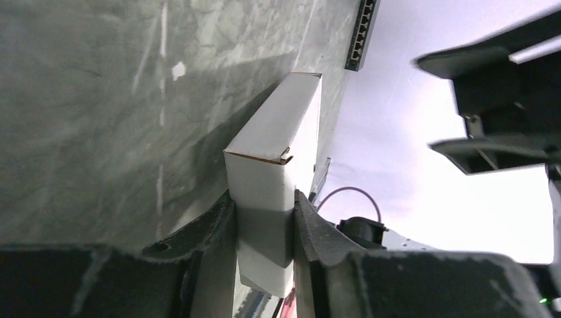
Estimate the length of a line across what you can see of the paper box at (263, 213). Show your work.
Actual span: about 11.5 cm
Endpoints: (255, 287), (277, 86)
Span in the image = sqrt((277 - 255)^2 + (287 - 86)^2) = 202 px
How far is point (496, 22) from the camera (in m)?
0.571
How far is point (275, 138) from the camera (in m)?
0.121
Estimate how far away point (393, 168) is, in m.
0.732
